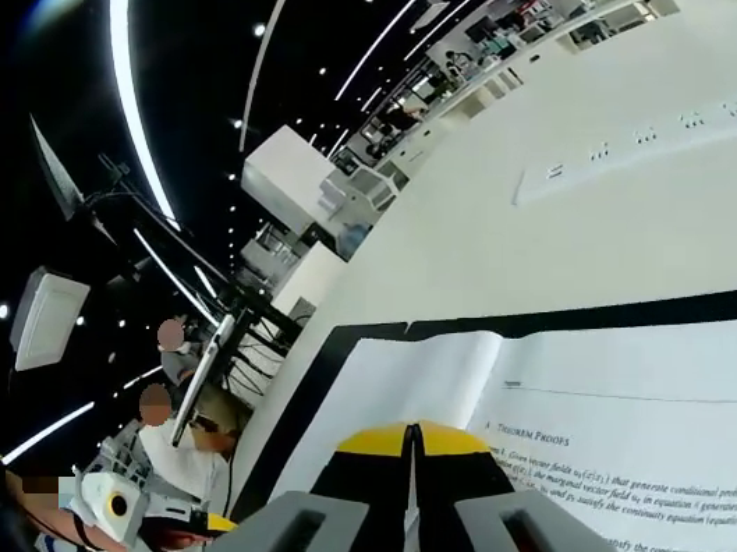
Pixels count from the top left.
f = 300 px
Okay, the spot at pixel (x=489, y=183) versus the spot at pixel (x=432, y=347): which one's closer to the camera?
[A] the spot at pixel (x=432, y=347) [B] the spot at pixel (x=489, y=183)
[A] the spot at pixel (x=432, y=347)
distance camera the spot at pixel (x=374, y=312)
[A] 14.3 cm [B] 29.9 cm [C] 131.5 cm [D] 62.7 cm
[B] 29.9 cm
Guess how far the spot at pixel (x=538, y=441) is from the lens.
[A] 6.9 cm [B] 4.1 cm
[A] 6.9 cm
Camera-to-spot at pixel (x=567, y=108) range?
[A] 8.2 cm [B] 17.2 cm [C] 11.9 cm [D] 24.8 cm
[D] 24.8 cm
